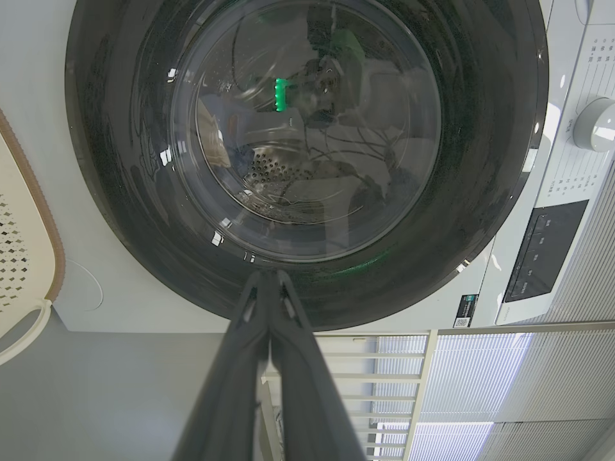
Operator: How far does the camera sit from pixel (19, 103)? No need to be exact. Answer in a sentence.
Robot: The distance between the lens and pixel (19, 103) is 12 in.
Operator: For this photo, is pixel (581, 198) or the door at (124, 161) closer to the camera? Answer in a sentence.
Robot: Pixel (581, 198) and the door at (124, 161) differ in depth, and the closer of them is the door at (124, 161).
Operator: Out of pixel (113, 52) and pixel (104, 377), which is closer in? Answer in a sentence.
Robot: Of pixel (113, 52) and pixel (104, 377), nearest the camera position is pixel (113, 52).
